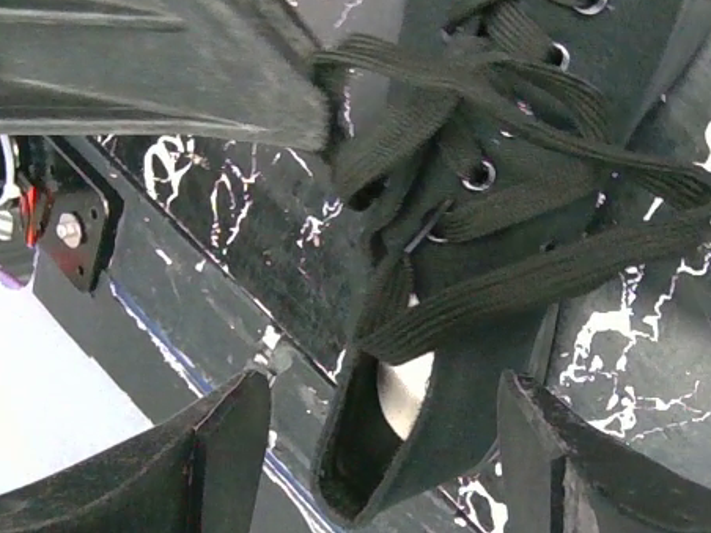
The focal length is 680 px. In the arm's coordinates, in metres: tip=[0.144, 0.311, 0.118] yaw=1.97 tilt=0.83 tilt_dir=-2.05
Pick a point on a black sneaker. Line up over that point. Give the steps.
Black sneaker: pixel (563, 7)
Spot straight below the gripper: (476, 333)
Offset right in the image ≈ 0.018 m
Offset up in the image ≈ 0.081 m
Image right, in the arm's axes = (cos(yaw), sin(yaw)) = (cos(1.97), sin(1.97)) = (-0.389, 0.921)
Image up, in the arm's axes = (-sin(yaw), cos(yaw)) = (-0.921, -0.389)
Move = offset right * image right + offset up * image up = 0.018 * (-0.389, 0.921) + 0.081 * (-0.921, -0.389) = (-0.082, -0.015) m
Goal = tip + move = (0.144, 0.311) + (-0.082, -0.015) = (0.062, 0.296) m
Length of the move = sqrt((-0.082)^2 + (-0.015)^2) = 0.083 m
Already lined up (within 0.02 m)? 0.083 >= 0.02, so no
